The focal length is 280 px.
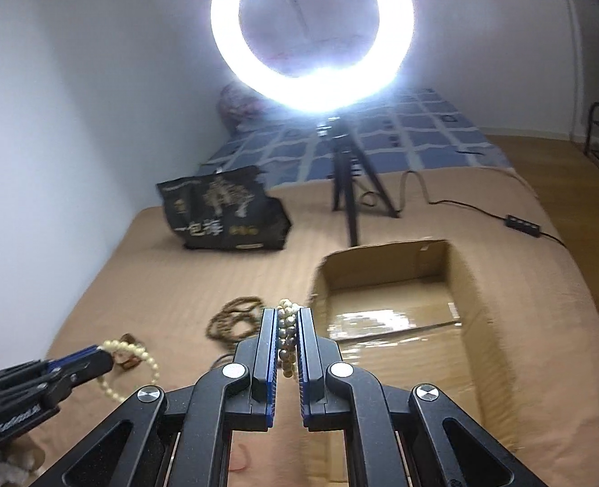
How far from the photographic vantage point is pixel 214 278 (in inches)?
17.59

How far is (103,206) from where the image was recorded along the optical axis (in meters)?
0.59

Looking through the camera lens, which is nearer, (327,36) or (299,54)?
(327,36)

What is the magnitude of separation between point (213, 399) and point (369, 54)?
0.34m

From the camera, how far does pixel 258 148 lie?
0.94 m

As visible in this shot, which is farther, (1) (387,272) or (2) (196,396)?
(1) (387,272)

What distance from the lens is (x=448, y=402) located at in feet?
0.20

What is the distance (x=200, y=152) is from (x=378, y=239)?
84.2cm

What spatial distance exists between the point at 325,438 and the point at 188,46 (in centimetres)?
127.9

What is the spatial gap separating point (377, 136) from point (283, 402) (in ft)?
2.52

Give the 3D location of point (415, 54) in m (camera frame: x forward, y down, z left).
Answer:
(1.150, -1.017, -0.644)

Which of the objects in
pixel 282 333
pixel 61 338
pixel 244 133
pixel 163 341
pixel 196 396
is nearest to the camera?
pixel 196 396

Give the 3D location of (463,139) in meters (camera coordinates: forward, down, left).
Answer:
(0.660, -0.299, -0.478)

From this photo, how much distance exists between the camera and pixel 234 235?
466mm

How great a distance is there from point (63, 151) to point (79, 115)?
0.11 metres

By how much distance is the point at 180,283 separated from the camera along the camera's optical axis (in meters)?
0.46

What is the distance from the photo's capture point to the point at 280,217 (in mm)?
455

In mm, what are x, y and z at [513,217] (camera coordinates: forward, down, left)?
(363, -44, -362)

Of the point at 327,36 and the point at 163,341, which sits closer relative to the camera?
the point at 327,36

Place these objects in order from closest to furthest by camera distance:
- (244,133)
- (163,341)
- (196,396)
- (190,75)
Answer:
(196,396) < (163,341) < (190,75) < (244,133)

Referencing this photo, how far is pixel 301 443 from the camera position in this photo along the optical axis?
0.22 metres

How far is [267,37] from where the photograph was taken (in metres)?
0.29

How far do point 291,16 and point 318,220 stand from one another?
344 mm
